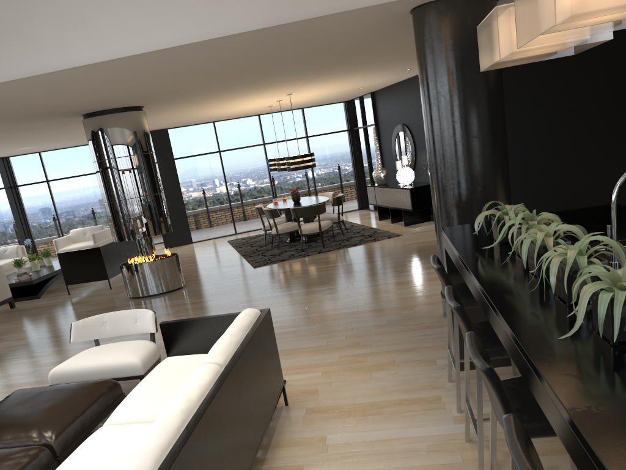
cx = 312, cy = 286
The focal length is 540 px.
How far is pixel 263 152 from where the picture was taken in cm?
1326

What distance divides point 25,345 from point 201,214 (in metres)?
7.00

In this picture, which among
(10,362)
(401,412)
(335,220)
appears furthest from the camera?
(335,220)

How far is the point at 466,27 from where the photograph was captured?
439 cm

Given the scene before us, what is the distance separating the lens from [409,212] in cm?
1048

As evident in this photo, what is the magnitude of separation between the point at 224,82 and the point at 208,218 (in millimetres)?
6641

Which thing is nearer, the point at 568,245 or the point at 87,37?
the point at 568,245

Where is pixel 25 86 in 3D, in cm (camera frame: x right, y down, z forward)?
(-265, -185, 499)

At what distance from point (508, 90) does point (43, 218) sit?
1107 centimetres

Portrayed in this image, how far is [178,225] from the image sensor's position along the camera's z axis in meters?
13.0

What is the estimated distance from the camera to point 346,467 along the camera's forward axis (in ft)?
10.1

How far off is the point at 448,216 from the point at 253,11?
7.67 feet

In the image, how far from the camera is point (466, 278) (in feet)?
9.23

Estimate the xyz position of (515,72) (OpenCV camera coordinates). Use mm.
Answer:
(2969, -3135, 7906)

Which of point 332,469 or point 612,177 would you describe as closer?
point 332,469

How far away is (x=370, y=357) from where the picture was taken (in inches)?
179

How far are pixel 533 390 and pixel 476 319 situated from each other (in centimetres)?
235

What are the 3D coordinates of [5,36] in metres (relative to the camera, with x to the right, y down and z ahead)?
(-2.57, -2.10, 4.52)

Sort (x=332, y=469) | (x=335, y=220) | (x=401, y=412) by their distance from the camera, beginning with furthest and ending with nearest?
1. (x=335, y=220)
2. (x=401, y=412)
3. (x=332, y=469)

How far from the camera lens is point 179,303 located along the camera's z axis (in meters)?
7.48

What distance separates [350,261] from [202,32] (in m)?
4.57

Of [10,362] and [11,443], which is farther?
[10,362]

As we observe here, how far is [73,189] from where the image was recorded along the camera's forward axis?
13.4m
